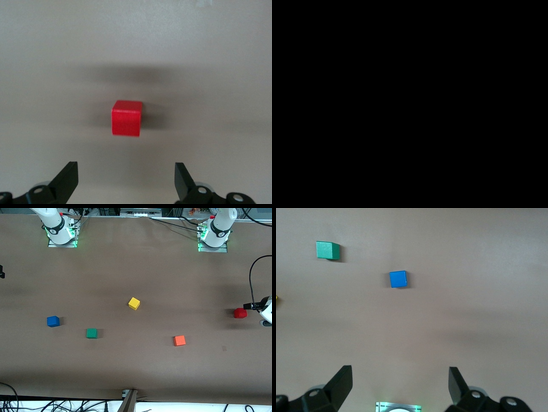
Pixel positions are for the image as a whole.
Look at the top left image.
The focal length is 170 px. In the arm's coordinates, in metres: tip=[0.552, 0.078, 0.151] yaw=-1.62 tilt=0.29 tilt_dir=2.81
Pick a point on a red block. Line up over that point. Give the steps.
Red block: pixel (126, 118)
Spot straight below the gripper: (136, 118)
Offset right in the image ≈ -0.016 m
Offset up in the image ≈ -0.001 m
Image right, in the arm's axes = (cos(yaw), sin(yaw)) = (cos(-1.62), sin(-1.62)) = (-0.049, -0.999)
Image up, in the arm's axes = (-sin(yaw), cos(yaw)) = (0.999, -0.049)
Move = offset right × image right + offset up × image up = -0.016 × (-0.049, -0.999) + (-0.001) × (0.999, -0.049) = (0.000, 0.016) m
Goal = tip + move = (0.552, 0.078) + (0.000, 0.016) = (0.552, 0.094) m
Length of the move = √(0.000² + 0.016²) = 0.016 m
Already lined up (within 0.02 m)? 0.016 < 0.02, so yes
